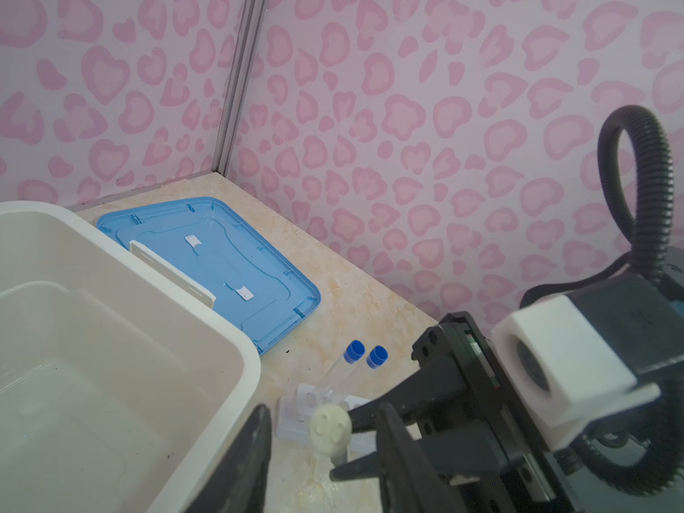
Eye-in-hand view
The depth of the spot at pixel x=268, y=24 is 61.5 cm.
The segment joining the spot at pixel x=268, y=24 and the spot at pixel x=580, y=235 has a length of 77.0 cm.
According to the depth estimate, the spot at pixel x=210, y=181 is 68.1 cm from the camera.
